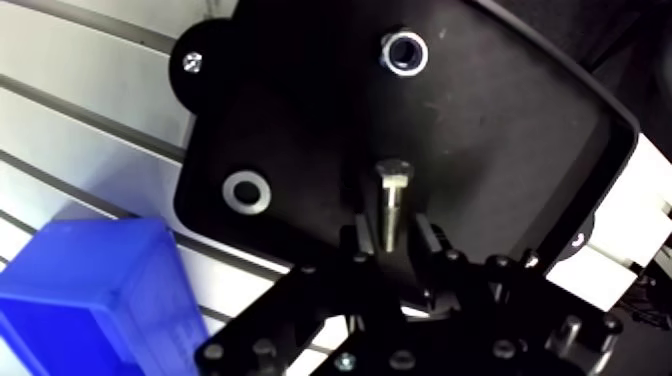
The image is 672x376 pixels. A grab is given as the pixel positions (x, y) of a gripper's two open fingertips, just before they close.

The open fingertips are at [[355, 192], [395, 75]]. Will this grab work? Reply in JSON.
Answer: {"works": false, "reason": "finger_hits_object"}

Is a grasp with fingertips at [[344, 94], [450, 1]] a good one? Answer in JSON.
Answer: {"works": true}

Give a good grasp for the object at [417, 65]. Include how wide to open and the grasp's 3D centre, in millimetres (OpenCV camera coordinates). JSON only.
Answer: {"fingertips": [[371, 87], [428, 11]], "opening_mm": 41, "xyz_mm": [32, -58, 148]}

